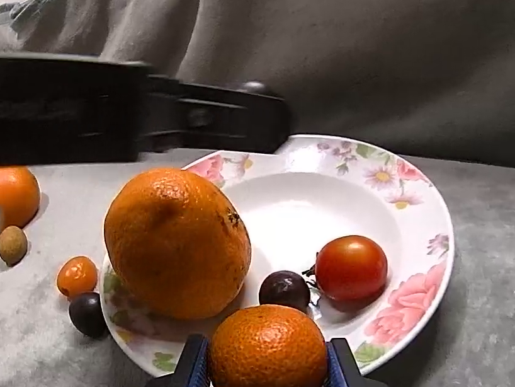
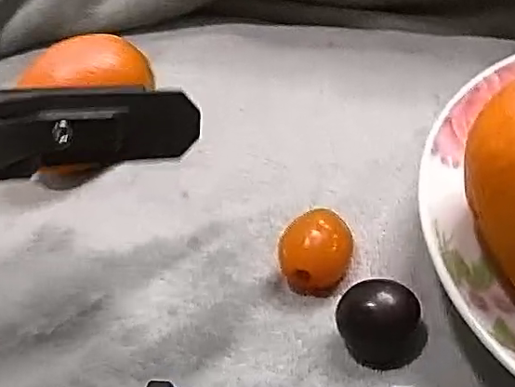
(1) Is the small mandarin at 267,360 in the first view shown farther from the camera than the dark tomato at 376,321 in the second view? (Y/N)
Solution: N
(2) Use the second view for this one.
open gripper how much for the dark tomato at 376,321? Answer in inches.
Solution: 1.0 inches
